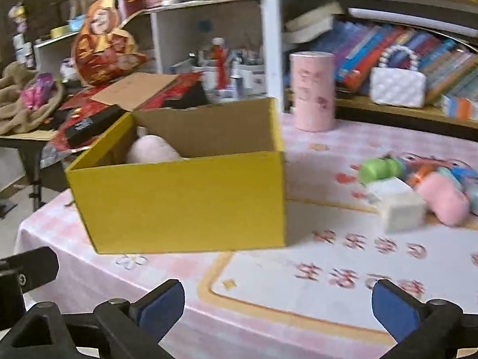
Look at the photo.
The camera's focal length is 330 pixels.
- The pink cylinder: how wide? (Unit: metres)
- The true width of the pink cylinder is 0.085 m.
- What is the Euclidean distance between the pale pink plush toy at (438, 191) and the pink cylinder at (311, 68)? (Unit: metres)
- A string stretched from the pale pink plush toy at (438, 191) to the pink cylinder at (311, 68) would measure 0.360 m.
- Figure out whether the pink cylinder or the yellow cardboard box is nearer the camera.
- Between the yellow cardboard box and the pink cylinder, the one more in the foreground is the yellow cardboard box.
